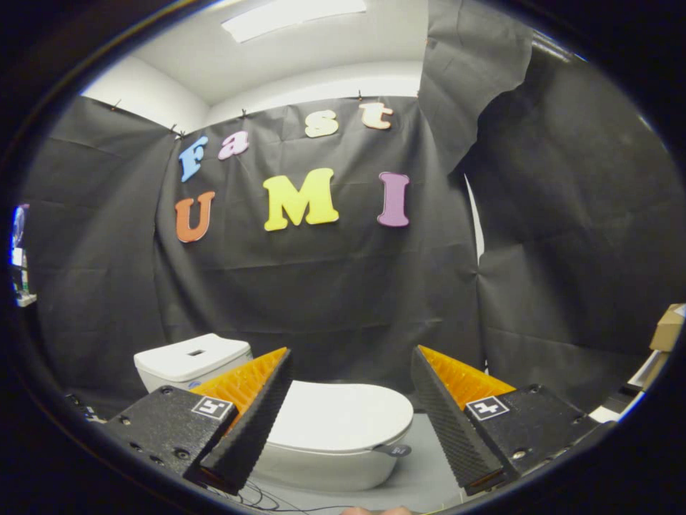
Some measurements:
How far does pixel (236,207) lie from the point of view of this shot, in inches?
46.0 inches
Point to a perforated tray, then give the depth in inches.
perforated tray not found
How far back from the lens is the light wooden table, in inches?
can't see any light wooden table
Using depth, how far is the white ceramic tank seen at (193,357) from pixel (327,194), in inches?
38.1 inches
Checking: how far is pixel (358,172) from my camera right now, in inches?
42.5 inches
